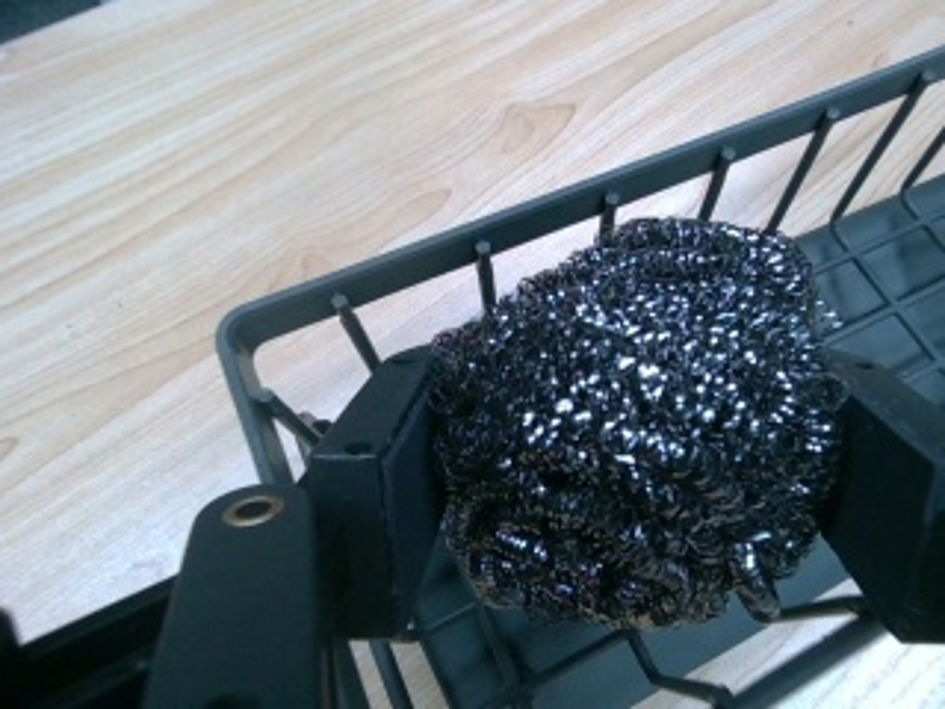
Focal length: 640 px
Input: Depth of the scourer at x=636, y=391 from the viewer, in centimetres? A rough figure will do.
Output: Close to 7 centimetres.
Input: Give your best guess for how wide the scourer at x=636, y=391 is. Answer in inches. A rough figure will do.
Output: 2 inches wide.
